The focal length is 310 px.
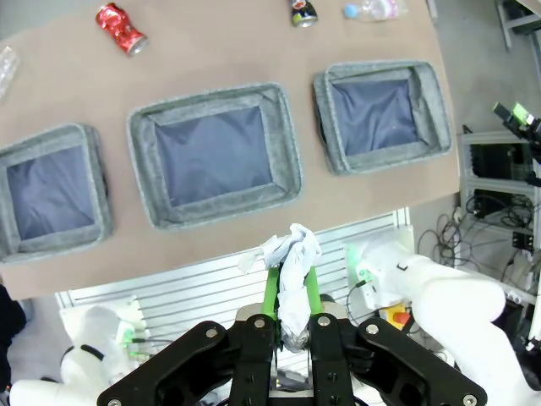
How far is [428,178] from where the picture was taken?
716 mm

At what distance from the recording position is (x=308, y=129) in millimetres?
623

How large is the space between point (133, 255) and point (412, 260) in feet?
2.103

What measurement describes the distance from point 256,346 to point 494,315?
65.9 centimetres

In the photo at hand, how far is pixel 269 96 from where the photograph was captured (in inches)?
22.29

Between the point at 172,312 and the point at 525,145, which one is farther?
the point at 525,145

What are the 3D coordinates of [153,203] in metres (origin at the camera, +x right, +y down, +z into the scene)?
(-0.219, -0.008, 0.526)

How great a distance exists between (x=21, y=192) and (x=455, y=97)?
88.66 inches

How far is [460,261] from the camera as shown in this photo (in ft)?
6.277

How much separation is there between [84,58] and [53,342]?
5.326ft

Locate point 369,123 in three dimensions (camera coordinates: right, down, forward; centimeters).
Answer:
(21.2, -18.8, 64.6)

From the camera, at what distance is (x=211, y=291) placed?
0.771 m

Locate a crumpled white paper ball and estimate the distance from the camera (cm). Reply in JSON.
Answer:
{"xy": [292, 249], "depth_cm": 14.2}

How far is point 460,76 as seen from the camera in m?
1.710

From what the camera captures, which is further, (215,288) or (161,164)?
(215,288)

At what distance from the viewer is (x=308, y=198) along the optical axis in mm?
645

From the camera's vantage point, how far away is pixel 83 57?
489mm

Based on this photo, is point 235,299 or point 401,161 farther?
point 235,299
